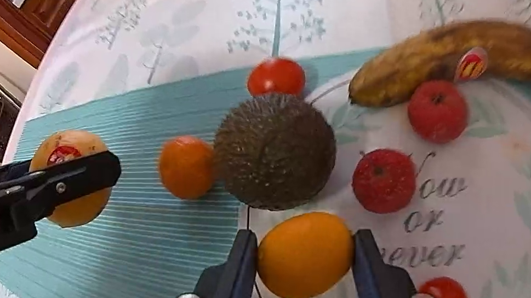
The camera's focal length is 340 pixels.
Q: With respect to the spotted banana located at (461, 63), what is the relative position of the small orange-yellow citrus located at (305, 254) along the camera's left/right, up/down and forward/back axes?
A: Left 0.09 m, then down 0.08 m, then back 0.06 m.
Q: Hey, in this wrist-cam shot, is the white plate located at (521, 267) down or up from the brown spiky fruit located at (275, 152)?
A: Down.
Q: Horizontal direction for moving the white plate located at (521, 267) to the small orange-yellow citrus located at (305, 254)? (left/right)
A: Left.
